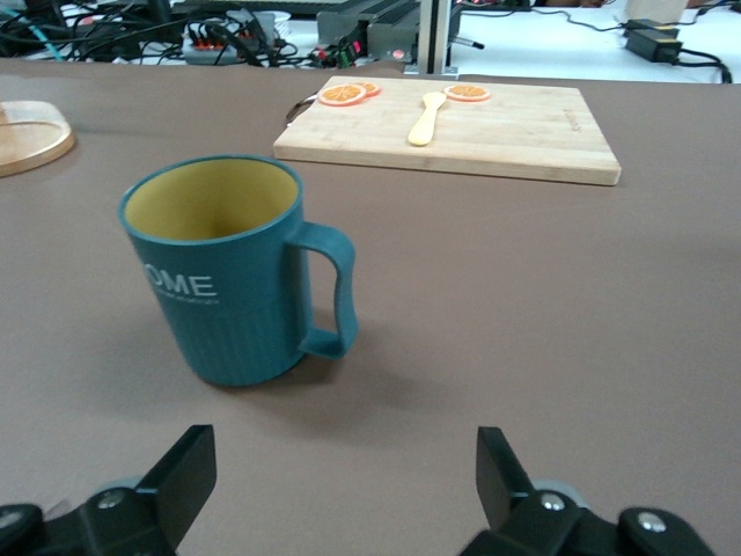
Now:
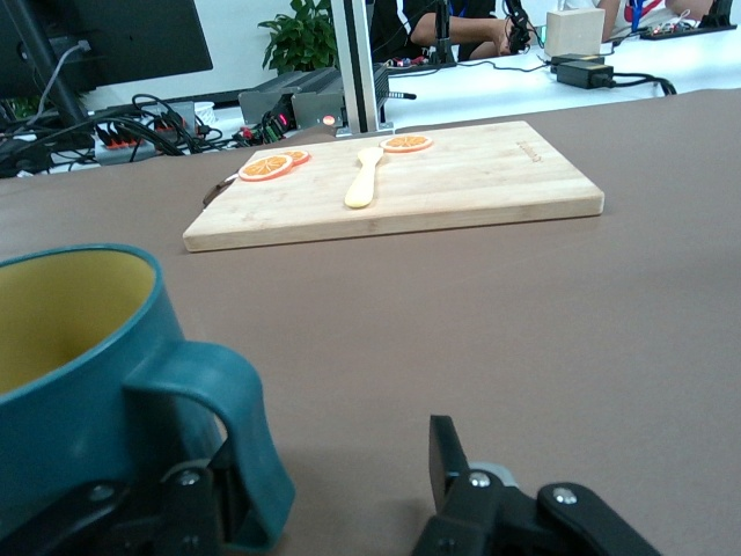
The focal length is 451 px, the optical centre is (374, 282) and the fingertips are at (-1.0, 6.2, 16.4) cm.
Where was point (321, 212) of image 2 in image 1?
[387, 144]
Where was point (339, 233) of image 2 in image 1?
[400, 164]
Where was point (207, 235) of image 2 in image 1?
[293, 147]
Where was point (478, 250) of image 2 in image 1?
[508, 197]
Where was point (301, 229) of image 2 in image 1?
[369, 156]
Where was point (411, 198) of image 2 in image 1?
[462, 145]
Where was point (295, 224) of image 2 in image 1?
[366, 150]
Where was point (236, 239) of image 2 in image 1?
[316, 154]
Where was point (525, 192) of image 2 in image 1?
[557, 156]
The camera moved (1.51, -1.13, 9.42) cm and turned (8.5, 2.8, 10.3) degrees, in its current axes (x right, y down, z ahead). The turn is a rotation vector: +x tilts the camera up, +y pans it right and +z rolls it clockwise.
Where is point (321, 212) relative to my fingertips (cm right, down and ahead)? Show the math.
Same point in image 1: (387, 144)
Lens distortion: small
With the camera's turn undone = (387, 144) rotated by (-8.5, -2.8, -10.3) degrees = (347, 216)
Disparity in x = 347 − 321 = 26 px
Pixels from centre = 347 − 374 = -27 px
Depth = (focal length × move right − pixels from centre × move ahead) / disparity = (451 × 1.51 − (-27) × 9.42) / 26 = (681.01 − (-254.34)) / 26 = 935.35 / 26 = 36.0 cm
Right of the camera = (x − centre x) × depth / focal length = (321 − 374) × 36.0 / 451 = -4.2 cm
Down from the camera = (y − centre y) × depth / focal length = (212 − 282) × 36.0 / 451 = -5.6 cm
Offset = (right, down, depth) − fingertips = (-4.2, -5.6, 36.0) − (-1.0, 6.2, 16.4) = (-3.2, -11.8, 19.6) cm
Between the fingers? no
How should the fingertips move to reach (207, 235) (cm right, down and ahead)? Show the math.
Same point in image 1: (293, 147)
Lens distortion: small
With the camera's turn undone = (293, 147) rotated by (-8.5, -2.8, -10.3) degrees = (256, 234)
Disparity in x = 256 − 207 = 49 px
Pixels from centre = 256 − 374 = -118 px
Depth = (focal length × move right − pixels from centre × move ahead) / disparity = (451 × 1.51 − (-118) × 9.42) / 49 = (681.01 − (-1111.56)) / 49 = 1792.57 / 49 = 36.6 cm
Right of the camera = (x − centre x) × depth / focal length = (207 − 374) × 36.6 / 451 = -13.6 cm
Down from the camera = (y − centre y) × depth / focal length = (235 − 282) × 36.6 / 451 = -3.8 cm
Offset = (right, down, depth) − fingertips = (-13.6, -3.8, 36.6) − (-1.0, 6.2, 16.4) = (-12.6, -10.0, 20.2) cm
Between the fingers? no
